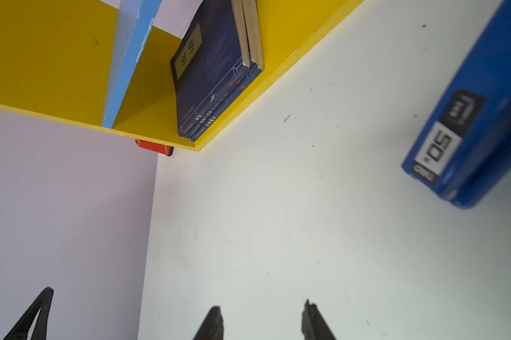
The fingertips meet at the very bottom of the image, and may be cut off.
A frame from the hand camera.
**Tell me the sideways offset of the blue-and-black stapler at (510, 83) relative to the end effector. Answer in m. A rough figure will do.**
right 0.09

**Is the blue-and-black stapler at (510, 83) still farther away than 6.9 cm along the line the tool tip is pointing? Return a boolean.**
False

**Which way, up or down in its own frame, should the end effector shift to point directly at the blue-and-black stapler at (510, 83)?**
up

